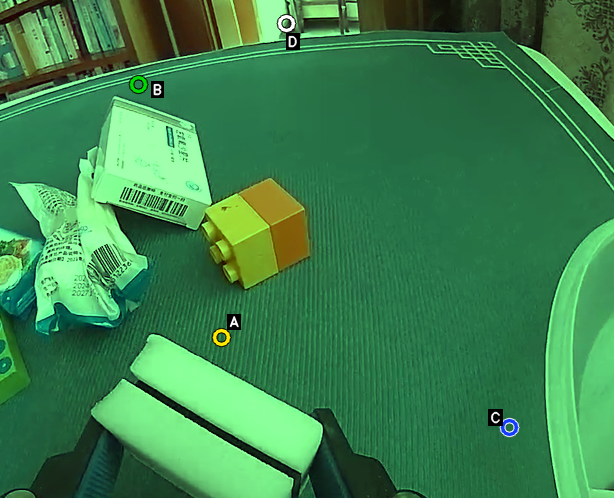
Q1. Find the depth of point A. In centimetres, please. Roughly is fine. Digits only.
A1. 19

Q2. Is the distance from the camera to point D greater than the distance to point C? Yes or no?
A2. yes

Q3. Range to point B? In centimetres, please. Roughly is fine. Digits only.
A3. 41

